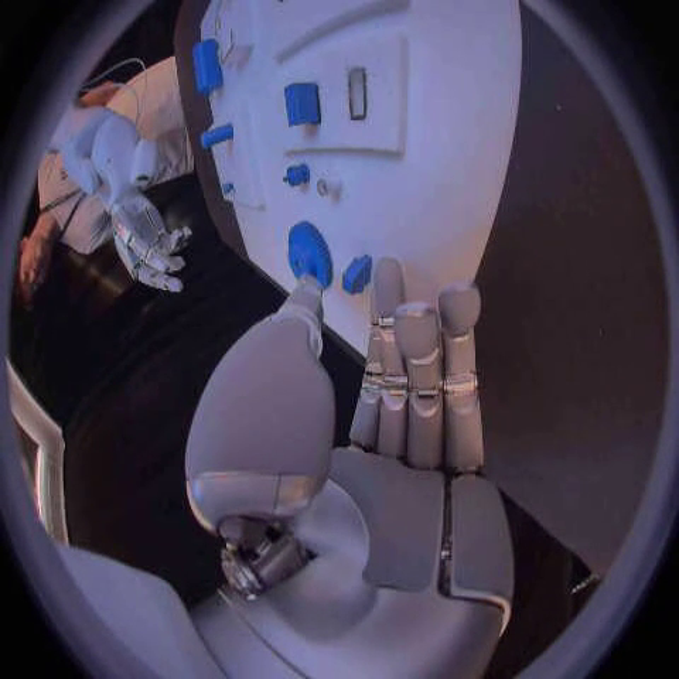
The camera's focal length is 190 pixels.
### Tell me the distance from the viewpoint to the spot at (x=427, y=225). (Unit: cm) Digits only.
9.6

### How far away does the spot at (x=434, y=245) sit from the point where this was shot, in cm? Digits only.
9.9

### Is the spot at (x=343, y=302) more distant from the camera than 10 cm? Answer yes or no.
Yes

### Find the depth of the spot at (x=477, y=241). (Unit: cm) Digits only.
8.0

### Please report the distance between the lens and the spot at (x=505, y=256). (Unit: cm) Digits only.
7.3

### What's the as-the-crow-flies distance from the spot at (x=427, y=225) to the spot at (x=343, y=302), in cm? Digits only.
11.4

